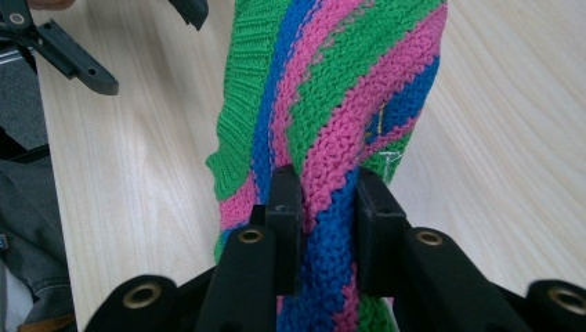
From the viewpoint of this photo, the point at [545, 201] is 215 millimetres away.
The point at [208, 317] lies at roughly 46 millimetres from the camera.
A straight line from the point at [208, 317] to the point at [350, 134] would be 53 millimetres long.
The point at [96, 285] and the point at [97, 145] are 103 millimetres apart.
